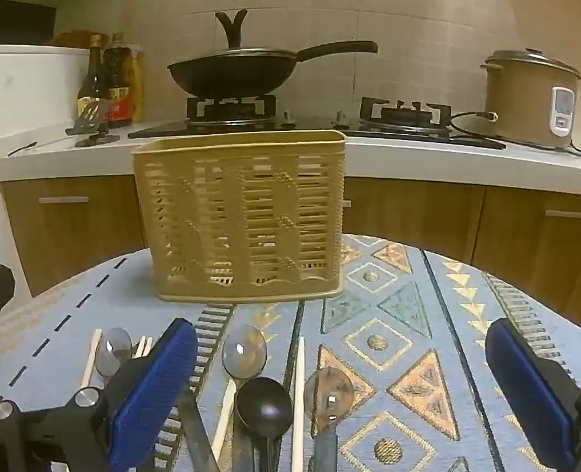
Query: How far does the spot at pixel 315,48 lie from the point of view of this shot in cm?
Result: 67.4 cm.
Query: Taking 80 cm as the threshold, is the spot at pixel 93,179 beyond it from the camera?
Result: No.
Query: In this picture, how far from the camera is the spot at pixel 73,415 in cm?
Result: 6.2 cm.
